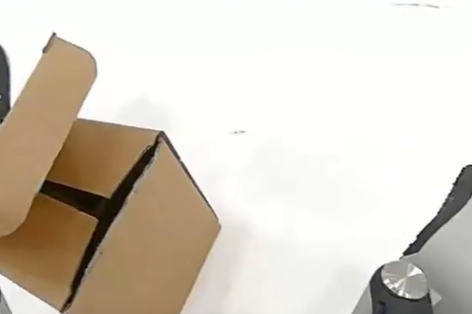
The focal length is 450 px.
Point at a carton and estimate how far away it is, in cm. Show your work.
Position in the image: (98, 254)
Endpoints: (45, 301), (144, 129)
Apparent size = sqrt((144 - 45)**2 + (301 - 129)**2) = 198 px
Real size ~ 8.1 cm
Depth = focal length * real size / apparent size = 450 * 8.1 / 198 = 18.4 cm
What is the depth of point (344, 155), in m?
0.250
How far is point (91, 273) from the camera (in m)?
0.180
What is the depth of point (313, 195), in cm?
24.3
